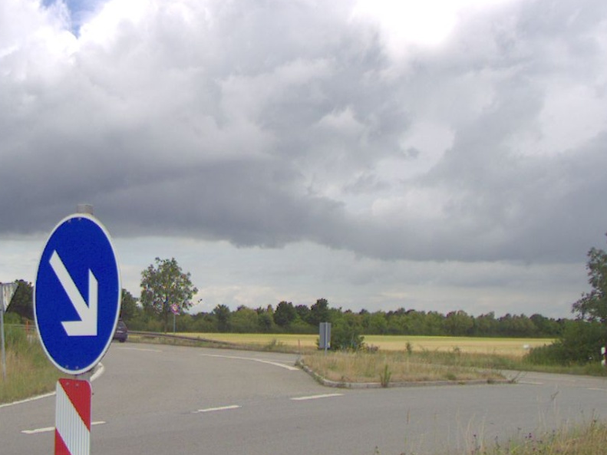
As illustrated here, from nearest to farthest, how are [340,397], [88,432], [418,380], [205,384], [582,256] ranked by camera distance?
[88,432] → [340,397] → [205,384] → [418,380] → [582,256]

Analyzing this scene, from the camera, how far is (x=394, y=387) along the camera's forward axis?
15686 mm

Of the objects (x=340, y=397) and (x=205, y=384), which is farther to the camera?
(x=205, y=384)

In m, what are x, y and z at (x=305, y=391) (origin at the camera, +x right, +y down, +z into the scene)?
(0.01, 2.98, 14.38)

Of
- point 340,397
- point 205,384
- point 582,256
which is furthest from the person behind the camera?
point 582,256

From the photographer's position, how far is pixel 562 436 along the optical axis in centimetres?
908

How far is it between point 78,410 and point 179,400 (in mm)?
2068

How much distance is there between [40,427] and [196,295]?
51422mm

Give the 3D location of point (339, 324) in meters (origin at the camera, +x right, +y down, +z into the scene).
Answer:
(2.05, 5.83, 48.04)

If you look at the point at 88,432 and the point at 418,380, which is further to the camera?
the point at 418,380

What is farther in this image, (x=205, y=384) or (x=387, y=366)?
(x=387, y=366)

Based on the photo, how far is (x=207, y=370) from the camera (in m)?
18.7

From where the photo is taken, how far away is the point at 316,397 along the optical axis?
43.9 ft

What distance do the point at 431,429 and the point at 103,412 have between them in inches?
181

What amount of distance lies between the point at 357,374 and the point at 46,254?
14460 mm

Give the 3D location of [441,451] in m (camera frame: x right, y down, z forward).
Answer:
(1.49, 2.41, 8.72)

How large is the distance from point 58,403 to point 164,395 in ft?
7.25

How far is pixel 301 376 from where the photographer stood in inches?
693

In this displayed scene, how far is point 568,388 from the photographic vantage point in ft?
55.8

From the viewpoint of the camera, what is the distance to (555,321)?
1652 inches

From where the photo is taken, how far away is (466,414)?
12.0 meters

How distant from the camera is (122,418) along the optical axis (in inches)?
400

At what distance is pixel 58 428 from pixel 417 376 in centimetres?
1063
